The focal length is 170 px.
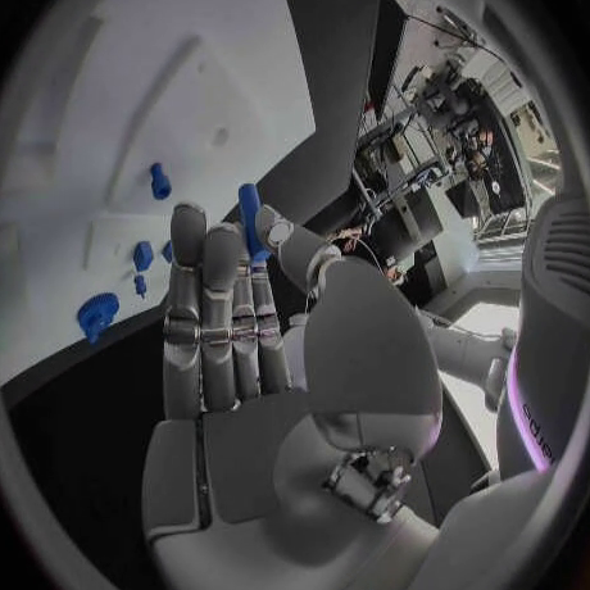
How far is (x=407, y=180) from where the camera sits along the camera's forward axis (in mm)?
958

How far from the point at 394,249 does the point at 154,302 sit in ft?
4.433

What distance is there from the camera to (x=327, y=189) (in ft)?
1.440

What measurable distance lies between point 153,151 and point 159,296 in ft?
0.937

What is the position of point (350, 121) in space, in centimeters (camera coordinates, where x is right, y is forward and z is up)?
(8.5, 20.2, 20.8)

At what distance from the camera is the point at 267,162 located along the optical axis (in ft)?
0.610

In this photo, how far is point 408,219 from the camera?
1.030 meters

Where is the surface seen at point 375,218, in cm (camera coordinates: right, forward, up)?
(52.7, 102.5, 39.8)

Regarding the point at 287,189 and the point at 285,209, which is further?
the point at 285,209

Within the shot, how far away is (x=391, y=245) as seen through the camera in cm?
112.8

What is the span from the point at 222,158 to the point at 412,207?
1.386 meters

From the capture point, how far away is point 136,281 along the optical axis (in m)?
0.158

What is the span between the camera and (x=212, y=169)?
0.445 feet

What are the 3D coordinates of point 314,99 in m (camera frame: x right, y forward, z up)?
(0.022, 0.135, 0.162)

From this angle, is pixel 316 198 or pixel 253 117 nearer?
pixel 253 117

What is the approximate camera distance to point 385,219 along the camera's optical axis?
1126 millimetres

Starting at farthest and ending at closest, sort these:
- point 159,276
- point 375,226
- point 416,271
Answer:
point 416,271 > point 375,226 > point 159,276

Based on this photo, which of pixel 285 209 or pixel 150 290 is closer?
pixel 150 290

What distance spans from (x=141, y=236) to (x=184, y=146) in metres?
0.092

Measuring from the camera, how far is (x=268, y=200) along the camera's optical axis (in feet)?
0.950

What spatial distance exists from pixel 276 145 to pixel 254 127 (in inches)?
1.88

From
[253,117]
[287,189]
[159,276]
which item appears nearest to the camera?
[253,117]

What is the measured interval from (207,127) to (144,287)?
0.166 meters
